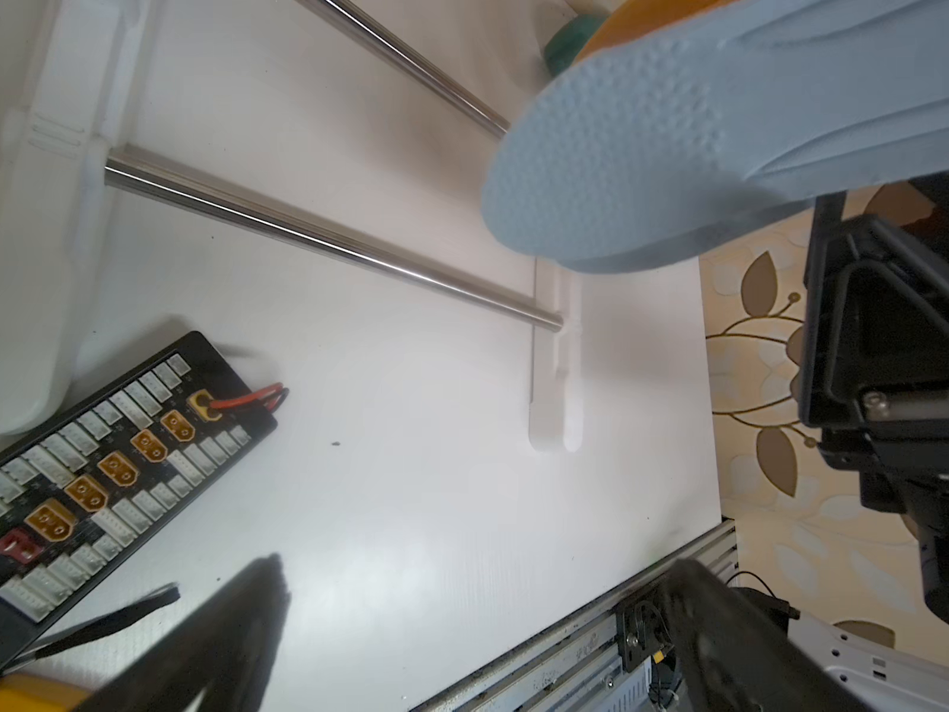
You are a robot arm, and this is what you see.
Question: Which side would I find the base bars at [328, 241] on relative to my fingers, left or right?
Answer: Left, as far as I can tell.

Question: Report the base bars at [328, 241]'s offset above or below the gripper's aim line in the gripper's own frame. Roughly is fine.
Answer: You'd move 0.03 m up.

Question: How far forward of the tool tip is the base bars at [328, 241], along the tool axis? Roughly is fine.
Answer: Something like 0.22 m.

